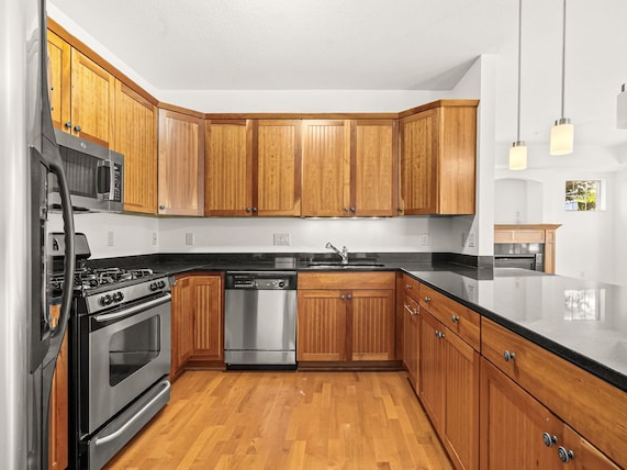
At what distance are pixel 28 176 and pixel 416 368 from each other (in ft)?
8.14

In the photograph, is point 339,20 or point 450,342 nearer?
point 450,342

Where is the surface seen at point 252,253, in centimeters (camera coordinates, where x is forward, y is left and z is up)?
(373, 63, -18)

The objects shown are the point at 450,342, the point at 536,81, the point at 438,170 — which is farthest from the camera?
the point at 536,81

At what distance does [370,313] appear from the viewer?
314 cm

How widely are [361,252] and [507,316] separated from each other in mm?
2552

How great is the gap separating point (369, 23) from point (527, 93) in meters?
2.48

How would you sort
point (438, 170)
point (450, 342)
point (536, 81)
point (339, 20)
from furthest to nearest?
point (536, 81)
point (438, 170)
point (339, 20)
point (450, 342)

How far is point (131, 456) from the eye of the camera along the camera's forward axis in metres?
1.96

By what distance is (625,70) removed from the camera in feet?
11.0

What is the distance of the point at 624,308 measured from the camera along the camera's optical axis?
1280mm

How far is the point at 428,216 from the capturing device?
145 inches

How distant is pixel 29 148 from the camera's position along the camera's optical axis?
0.57 m

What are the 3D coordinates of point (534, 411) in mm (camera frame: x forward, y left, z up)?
(1042, -623, -498)

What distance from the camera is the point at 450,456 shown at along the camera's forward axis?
1.79 metres

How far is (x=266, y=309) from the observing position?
3134 mm

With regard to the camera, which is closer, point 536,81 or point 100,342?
point 100,342

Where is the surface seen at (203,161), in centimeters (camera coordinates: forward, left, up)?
(343, 103, 68)

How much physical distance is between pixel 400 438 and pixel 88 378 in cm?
170

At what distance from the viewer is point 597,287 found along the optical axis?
174 centimetres

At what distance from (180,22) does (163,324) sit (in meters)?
2.07

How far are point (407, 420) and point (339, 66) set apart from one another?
277 centimetres

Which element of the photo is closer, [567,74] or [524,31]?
[524,31]
